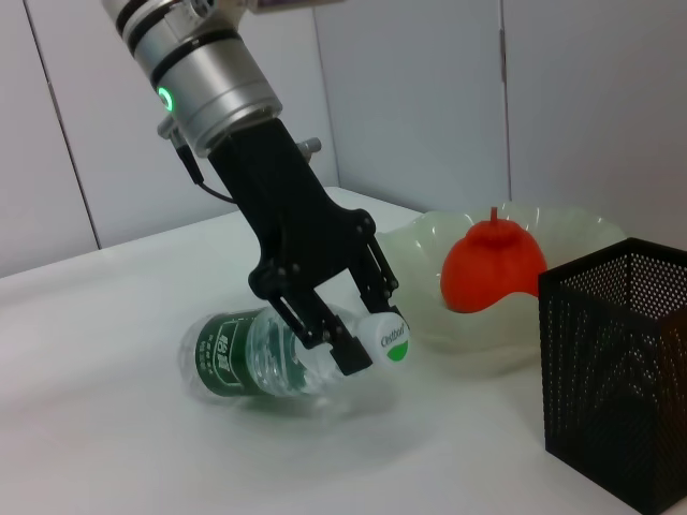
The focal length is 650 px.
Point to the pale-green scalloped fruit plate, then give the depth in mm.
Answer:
[557, 232], 575 mm

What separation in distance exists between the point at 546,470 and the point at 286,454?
15.5 cm

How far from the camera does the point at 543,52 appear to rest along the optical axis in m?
0.575

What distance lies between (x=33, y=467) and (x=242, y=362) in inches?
6.10

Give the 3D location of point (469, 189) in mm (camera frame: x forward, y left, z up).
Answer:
(727, -133, 78)

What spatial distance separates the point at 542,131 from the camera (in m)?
0.603

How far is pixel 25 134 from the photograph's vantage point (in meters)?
0.802

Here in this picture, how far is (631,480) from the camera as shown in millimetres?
323

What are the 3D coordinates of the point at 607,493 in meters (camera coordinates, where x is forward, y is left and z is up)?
(0.340, -0.133, -0.121)

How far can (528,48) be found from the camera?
0.589 metres

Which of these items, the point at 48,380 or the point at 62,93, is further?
the point at 62,93

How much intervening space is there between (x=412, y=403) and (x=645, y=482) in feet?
0.523

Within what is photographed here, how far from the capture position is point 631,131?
1.704ft

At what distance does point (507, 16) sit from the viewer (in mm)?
600

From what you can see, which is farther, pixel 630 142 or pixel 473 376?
pixel 630 142

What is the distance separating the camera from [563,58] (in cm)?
55.8

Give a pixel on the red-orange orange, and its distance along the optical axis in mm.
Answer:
(491, 266), 514 mm

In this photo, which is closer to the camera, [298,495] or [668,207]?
[298,495]

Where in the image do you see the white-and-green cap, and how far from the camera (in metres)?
[388, 337], 0.361 metres

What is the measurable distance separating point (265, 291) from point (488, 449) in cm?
16.4
